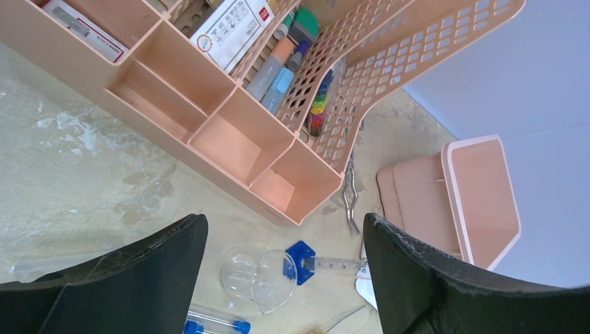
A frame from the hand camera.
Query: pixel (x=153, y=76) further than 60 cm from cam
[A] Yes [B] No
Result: [B] No
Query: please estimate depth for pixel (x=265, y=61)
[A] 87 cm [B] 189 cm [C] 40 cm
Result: [C] 40 cm
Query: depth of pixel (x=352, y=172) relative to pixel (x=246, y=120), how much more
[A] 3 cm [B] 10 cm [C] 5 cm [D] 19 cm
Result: [D] 19 cm
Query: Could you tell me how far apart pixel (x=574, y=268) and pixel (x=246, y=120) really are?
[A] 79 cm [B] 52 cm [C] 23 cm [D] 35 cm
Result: [A] 79 cm
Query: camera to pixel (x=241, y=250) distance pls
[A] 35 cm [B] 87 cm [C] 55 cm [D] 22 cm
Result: [A] 35 cm
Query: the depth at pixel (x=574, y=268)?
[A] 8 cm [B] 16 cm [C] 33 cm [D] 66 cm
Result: [D] 66 cm
